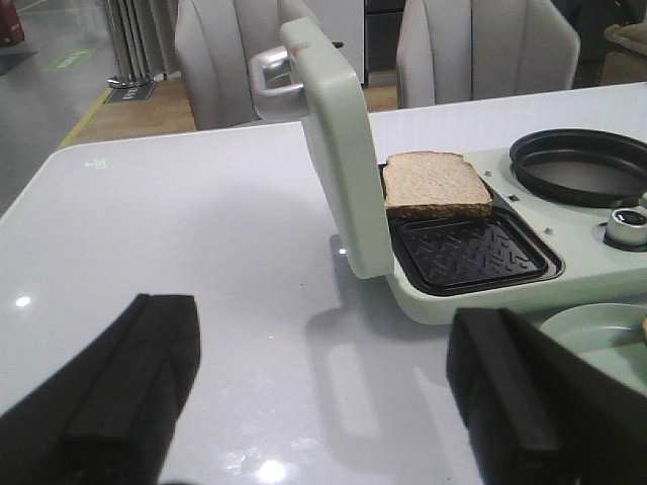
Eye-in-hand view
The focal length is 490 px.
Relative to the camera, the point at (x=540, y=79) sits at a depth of 1.32 meters.
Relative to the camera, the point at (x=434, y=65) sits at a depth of 1.34 meters.
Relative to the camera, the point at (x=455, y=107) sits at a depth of 0.93 meters.
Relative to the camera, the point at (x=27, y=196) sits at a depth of 0.72 meters.
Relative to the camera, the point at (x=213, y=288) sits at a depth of 0.52 meters.
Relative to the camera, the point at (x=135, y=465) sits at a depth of 0.07 meters.
